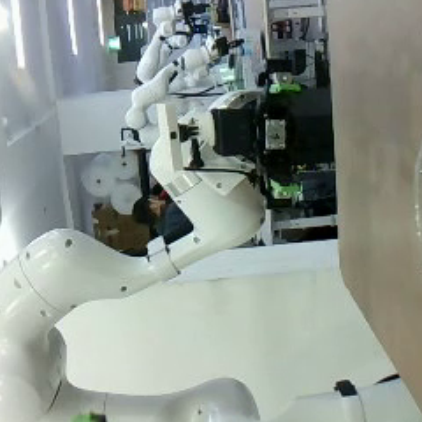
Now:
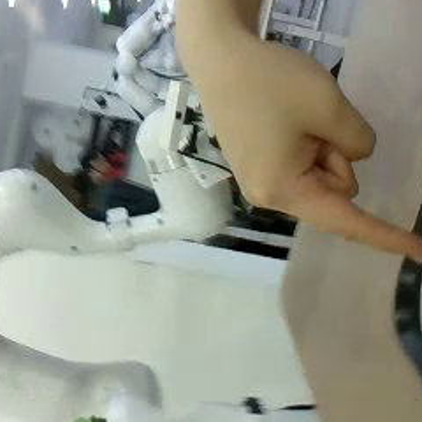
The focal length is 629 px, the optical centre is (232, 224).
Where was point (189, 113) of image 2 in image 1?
[183, 130]
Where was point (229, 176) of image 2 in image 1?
[245, 177]
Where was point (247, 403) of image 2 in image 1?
[337, 388]
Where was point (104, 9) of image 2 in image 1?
[116, 48]
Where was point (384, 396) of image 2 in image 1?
out of view
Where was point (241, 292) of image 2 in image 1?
[318, 280]
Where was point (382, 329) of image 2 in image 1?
out of view
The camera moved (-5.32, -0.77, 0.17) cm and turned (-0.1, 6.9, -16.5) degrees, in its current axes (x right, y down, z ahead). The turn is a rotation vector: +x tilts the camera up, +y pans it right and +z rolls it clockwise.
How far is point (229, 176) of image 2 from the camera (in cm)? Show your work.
In image 1: (245, 177)
Lens distortion: small
Without the rotation = (245, 177) rotated by (0.1, -6.9, 16.5) degrees = (183, 171)
Parallax in x = 183 − 229 = -46 px
Pixels from centre = 183 − 232 = -49 px
Depth = (focal length × move right − pixels from centre × move ahead) ÷ parallax = (629 × (-5.32) − (-49) × 0.17) ÷ (-46) = (-3346.28 − (-8.33)) ÷ (-46) = -3337.95 ÷ (-46) = 72.6 cm
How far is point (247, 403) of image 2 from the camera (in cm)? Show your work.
In image 1: (337, 388)
Lens distortion: too large to triangulate
Estimated depth ≈ 94.9 cm
